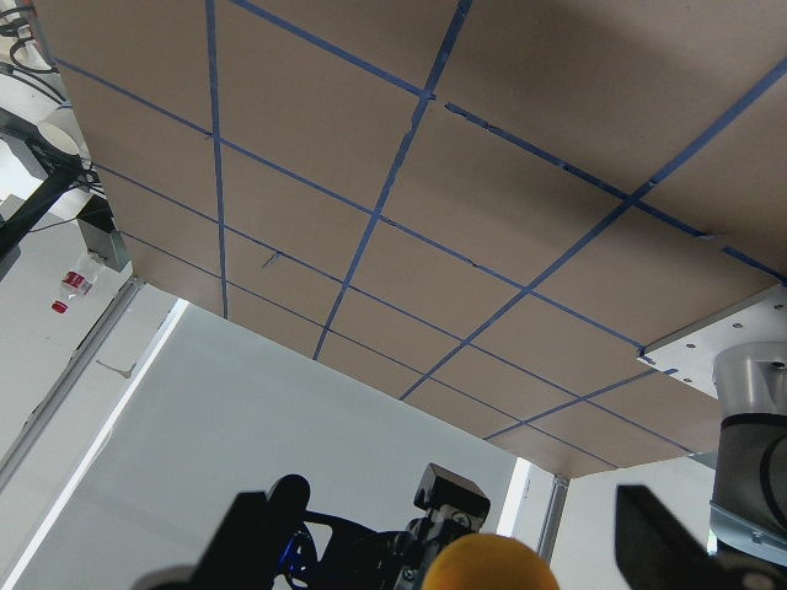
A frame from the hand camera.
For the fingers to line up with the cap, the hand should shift 2.4 cm right.
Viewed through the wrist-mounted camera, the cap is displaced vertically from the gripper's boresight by 5.0 cm down.
